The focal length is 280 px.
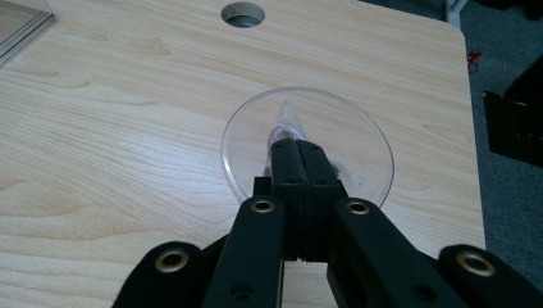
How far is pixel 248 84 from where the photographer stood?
0.261m

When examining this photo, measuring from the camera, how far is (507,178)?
3.355ft

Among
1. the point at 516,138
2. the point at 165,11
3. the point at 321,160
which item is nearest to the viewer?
the point at 321,160

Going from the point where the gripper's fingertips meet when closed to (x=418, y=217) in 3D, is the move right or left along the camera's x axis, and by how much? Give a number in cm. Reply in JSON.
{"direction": "right", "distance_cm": 10.1}

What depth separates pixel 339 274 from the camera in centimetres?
7.5

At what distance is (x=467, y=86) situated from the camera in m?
0.285

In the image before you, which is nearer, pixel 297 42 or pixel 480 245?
pixel 480 245

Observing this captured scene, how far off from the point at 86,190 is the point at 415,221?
23.8cm

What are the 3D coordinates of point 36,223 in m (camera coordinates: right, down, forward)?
(-0.154, 0.045, 0.181)

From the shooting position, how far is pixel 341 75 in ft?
0.910

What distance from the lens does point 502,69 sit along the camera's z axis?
136.3 cm

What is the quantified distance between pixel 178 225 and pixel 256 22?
9.82 inches

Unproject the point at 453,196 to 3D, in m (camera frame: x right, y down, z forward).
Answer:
(0.143, 0.033, 0.217)

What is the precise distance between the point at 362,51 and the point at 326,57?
0.140 feet

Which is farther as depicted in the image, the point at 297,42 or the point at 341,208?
the point at 297,42

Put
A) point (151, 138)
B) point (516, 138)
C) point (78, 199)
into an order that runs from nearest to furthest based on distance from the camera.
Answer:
point (78, 199)
point (151, 138)
point (516, 138)

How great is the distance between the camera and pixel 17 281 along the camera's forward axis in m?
0.164

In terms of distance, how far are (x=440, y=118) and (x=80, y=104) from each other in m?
0.321

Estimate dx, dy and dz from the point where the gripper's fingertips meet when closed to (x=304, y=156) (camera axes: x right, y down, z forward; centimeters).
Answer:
(0.4, -0.8, -0.4)

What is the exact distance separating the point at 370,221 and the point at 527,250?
3.877 feet

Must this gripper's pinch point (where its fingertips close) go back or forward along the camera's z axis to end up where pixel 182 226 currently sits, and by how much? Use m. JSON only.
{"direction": "forward", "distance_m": 0.075}

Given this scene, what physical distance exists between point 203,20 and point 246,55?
7.2 cm

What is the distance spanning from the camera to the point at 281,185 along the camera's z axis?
8.4cm

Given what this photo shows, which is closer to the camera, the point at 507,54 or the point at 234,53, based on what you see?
the point at 234,53

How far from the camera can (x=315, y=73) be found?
275mm

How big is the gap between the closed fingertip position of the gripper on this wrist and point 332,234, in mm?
37

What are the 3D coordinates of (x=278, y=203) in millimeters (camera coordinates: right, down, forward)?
(2, 13, 77)
